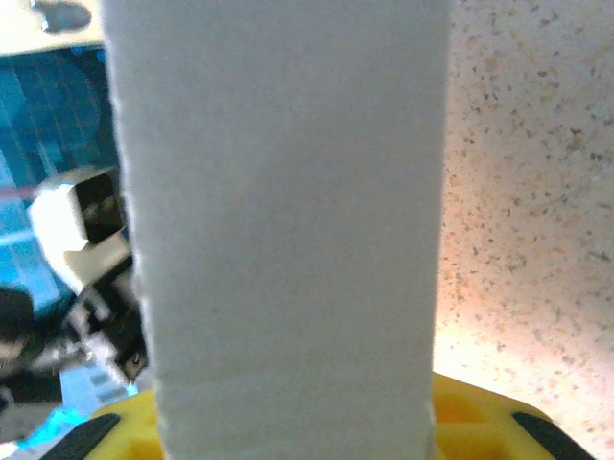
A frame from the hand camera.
### Depth of the point at [583, 408] from the viewer?
Around 11.7 cm

### Give me the range from the camera to the point at [69, 330].
Around 25.6 cm

### For the point at [579, 162] and the point at [40, 287], whose distance to the camera is larger?
The point at [40, 287]

### Is it more than 6 cm from the camera to the point at [501, 70]?
Yes

### what's the real distance the point at [205, 241] to the point at [2, 175]
Around 81.7 cm

